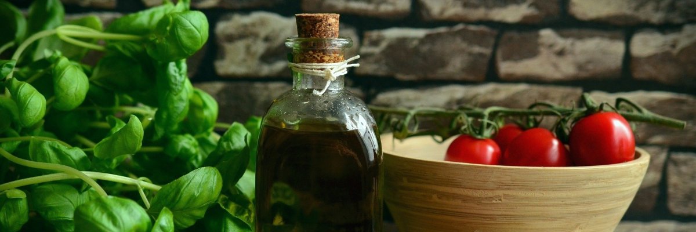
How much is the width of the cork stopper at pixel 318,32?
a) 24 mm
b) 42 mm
a)
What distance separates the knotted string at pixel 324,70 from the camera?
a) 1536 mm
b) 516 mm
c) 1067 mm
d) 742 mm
b)
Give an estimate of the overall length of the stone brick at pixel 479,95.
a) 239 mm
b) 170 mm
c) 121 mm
b)
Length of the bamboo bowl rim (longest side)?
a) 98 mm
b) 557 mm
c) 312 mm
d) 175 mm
d)
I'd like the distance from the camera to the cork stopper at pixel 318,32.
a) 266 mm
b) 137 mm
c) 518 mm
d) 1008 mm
c)
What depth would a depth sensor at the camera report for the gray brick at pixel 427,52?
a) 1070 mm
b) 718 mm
b)
